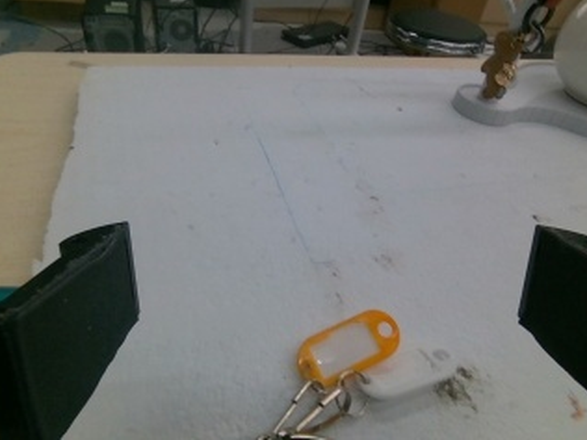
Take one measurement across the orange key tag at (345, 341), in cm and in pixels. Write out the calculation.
True span ≈ 2.1 cm
Endpoints: (337, 325), (359, 370)
Span in pixels = √((359 - 337)² + (370 - 325)²) = 50 px
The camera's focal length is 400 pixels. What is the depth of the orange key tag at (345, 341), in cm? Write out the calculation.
Depth = focal length · true span / span in pixels = 400 · 2.1 / 50 = 16.8 cm
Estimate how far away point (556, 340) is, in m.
0.085
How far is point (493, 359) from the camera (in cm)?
19.1
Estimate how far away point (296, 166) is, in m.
0.289
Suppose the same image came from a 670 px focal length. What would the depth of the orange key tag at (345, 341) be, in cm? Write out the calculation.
Depth = focal length · true span / span in pixels = 670 · 2.1 / 50 = 28.1 cm
